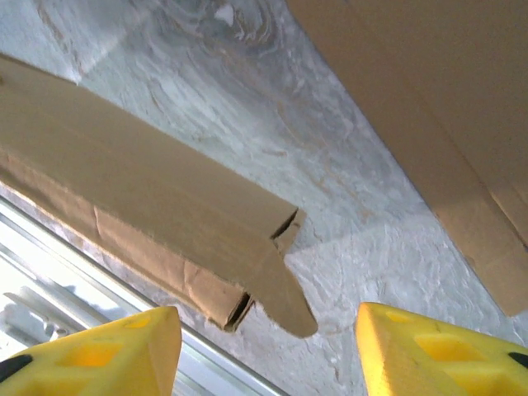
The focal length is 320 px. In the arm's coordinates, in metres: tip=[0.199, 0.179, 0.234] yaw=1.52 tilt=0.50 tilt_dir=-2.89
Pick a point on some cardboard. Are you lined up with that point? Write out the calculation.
Cardboard: at (204, 233)
Going straight down, the gripper lands at: (283, 287)
Error right in the picture ≈ -0.034 m
Error up in the picture ≈ 0.023 m
Picture right, in the arm's axes = (cos(yaw), sin(yaw)) = (cos(1.52), sin(1.52)) = (0.051, 0.999)
Picture up, in the arm's axes = (-sin(yaw), cos(yaw)) = (-0.999, 0.051)
Move = error right × picture right + error up × picture up = -0.034 × (0.051, 0.999) + 0.023 × (-0.999, 0.051) = (-0.025, -0.033) m
New position = tip + move = (0.199, 0.179) + (-0.025, -0.033) = (0.174, 0.146) m
Distance to move = √((-0.025)² + (-0.033)²) = 0.041 m
Lined up (within 0.02 m)? 0.041 ≥ 0.02, so no
